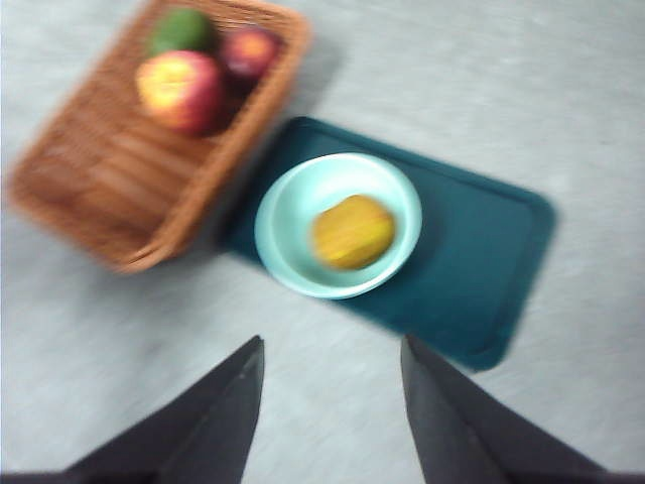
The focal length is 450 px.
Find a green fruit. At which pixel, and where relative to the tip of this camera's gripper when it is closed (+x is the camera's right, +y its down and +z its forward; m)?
[181,30], offset (-0.144, -0.232, 0.317)

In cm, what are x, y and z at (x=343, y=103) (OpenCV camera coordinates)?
(1.3, -14.0, 46.4)

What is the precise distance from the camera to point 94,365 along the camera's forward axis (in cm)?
39.8

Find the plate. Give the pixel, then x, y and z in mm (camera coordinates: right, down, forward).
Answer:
(484, 262), at (126, 18, 373)

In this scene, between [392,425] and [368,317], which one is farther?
[368,317]

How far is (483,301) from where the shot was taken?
360 mm

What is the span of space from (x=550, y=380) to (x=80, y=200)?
454mm

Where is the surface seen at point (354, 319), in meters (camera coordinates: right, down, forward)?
(0.020, 0.065, 0.377)

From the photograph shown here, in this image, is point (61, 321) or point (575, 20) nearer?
point (61, 321)

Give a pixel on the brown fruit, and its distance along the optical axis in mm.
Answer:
(353,232), 352 mm

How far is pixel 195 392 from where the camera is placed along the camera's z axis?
9.1 cm

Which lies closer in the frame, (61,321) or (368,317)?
(368,317)

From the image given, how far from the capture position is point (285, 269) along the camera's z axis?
1.133 ft

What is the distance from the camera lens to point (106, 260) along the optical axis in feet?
1.207

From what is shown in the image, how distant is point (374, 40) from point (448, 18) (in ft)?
0.266

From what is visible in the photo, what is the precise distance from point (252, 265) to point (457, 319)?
0.182 meters

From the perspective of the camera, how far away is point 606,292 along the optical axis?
1.152 ft

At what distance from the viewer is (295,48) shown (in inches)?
16.40

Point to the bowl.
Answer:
(292, 217)

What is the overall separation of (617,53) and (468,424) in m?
0.482

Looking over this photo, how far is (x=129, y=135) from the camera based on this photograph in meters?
0.479
